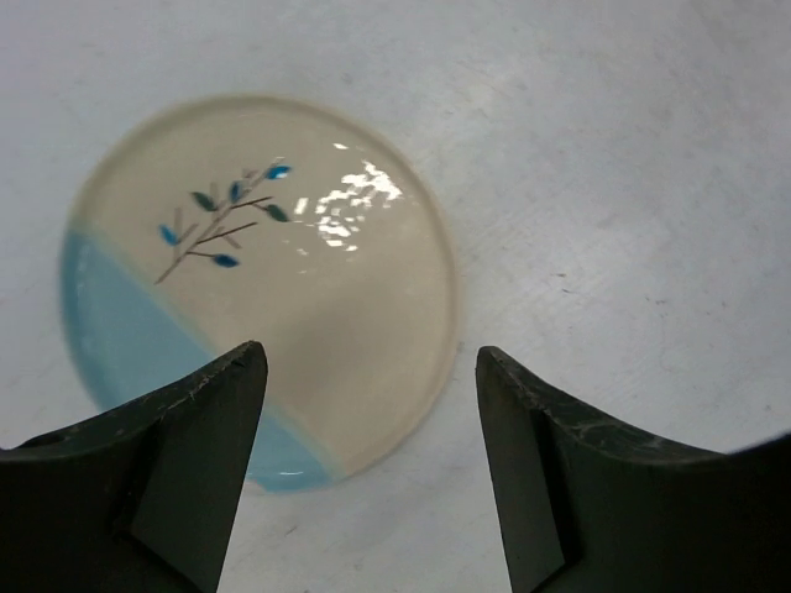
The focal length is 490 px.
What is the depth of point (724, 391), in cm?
26.7
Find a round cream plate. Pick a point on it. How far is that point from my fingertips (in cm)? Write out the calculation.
Where the fingertips would meet: pixel (368, 355), depth ~ 14.9 cm
Round cream plate: pixel (251, 216), depth ~ 25.7 cm
Ahead = object depth - fingertip depth = 25.7 - 14.9 = 10.8 cm
Right of the fingertips ~ -6.6 cm
Down from the fingertips ~ -6.1 cm
Straight-line distance = sqrt(ahead**2 + right**2 + down**2) = sqrt(10.8**2 + (-6.6)**2 + (-6.1)**2) = 14.1 cm
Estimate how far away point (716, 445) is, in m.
0.269
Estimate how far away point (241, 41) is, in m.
0.245
